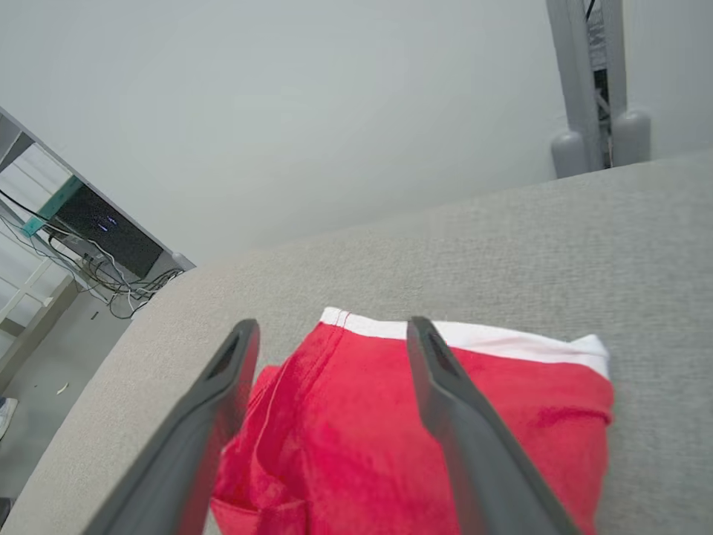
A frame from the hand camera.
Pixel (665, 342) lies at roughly 0.17m from the camera.
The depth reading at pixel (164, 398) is 0.35m.
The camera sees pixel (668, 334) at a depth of 0.17m.
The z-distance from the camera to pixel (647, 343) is 0.17m.
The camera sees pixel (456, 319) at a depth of 0.24m.
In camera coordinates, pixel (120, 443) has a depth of 0.33m.
